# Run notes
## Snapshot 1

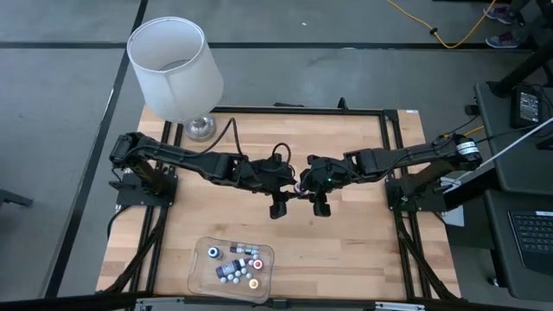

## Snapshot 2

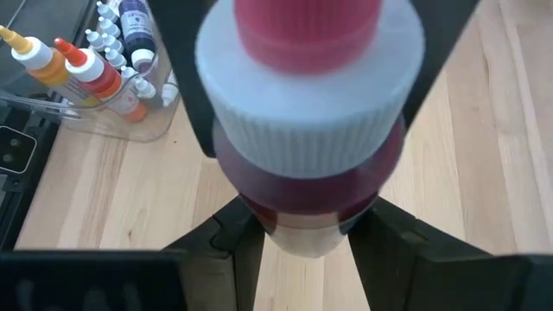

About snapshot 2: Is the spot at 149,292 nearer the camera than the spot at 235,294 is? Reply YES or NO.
YES
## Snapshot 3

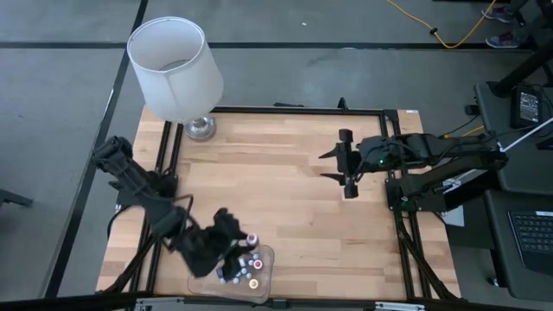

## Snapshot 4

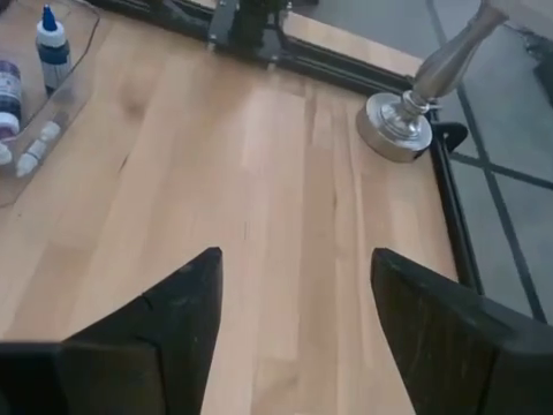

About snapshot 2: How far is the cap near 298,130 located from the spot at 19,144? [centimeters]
38.6 cm
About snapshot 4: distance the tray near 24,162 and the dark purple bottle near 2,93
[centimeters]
8.6 cm
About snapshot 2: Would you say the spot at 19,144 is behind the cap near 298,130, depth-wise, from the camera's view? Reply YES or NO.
YES
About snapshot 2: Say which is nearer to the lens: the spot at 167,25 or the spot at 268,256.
the spot at 167,25
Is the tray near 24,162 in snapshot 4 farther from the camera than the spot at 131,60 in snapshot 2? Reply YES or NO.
YES
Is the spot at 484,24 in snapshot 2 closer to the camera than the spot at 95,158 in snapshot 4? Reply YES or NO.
YES
